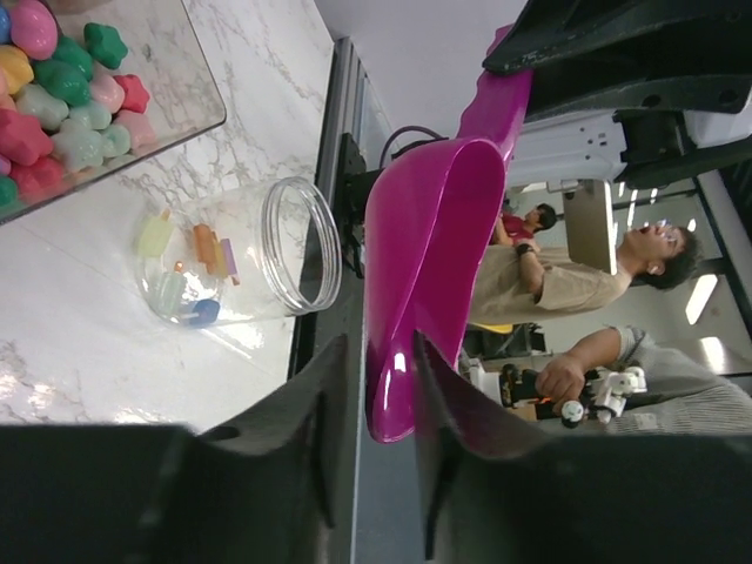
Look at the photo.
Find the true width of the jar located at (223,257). 3.2 in
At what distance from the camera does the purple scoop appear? 5.9 in
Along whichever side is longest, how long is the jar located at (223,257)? 5.1 in
